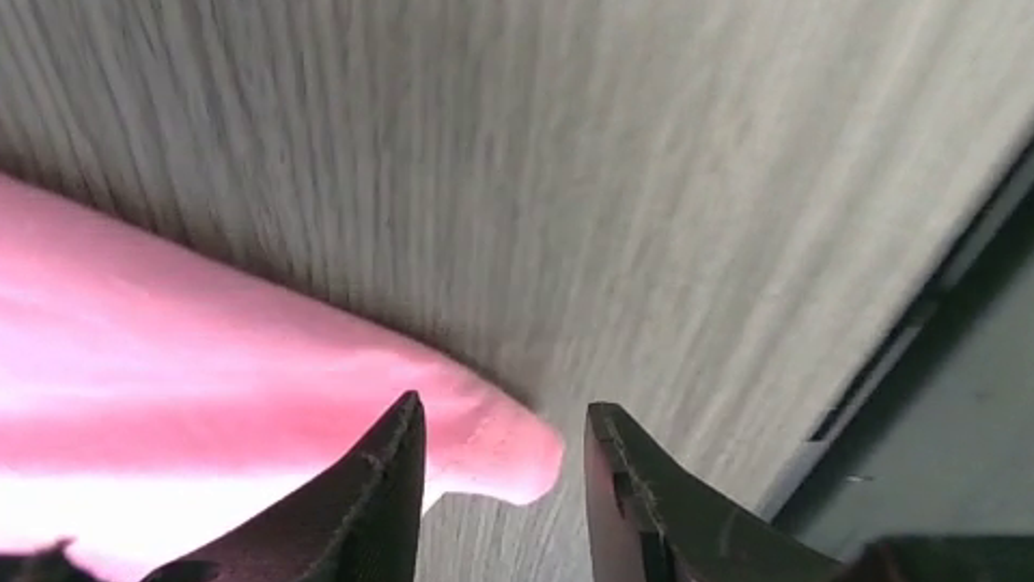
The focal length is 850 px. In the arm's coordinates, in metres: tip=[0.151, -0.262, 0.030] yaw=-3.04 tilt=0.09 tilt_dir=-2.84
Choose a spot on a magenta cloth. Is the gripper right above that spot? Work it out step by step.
Magenta cloth: pixel (57, 376)
Where the gripper would land: (501, 322)
Error right in the image ≈ -0.082 m
Error up in the image ≈ -0.001 m
Image right, in the arm's axes = (cos(yaw), sin(yaw)) = (cos(-3.04), sin(-3.04)) = (-0.995, -0.101)
Image up, in the arm's axes = (-sin(yaw), cos(yaw)) = (0.101, -0.995)
Move = error right × image right + error up × image up = -0.082 × (-0.995, -0.101) + (-0.001) × (0.101, -0.995) = (0.081, 0.009) m
Target = tip + move = (0.151, -0.262) + (0.081, 0.009) = (0.232, -0.253) m
Distance to move = √(0.081² + 0.009²) = 0.081 m
Lined up (within 0.02 m)? 0.081 ≥ 0.02, so no
